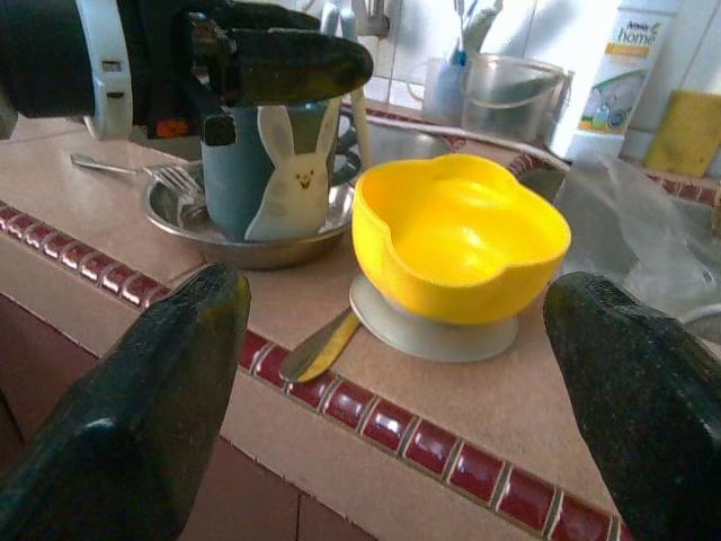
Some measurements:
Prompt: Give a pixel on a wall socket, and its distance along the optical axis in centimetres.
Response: not in this picture

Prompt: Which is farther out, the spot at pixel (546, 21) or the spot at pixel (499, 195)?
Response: spot at pixel (546, 21)

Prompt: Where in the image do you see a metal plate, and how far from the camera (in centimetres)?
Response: (254, 241), 27cm

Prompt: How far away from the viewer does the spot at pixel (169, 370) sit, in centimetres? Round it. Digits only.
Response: 6

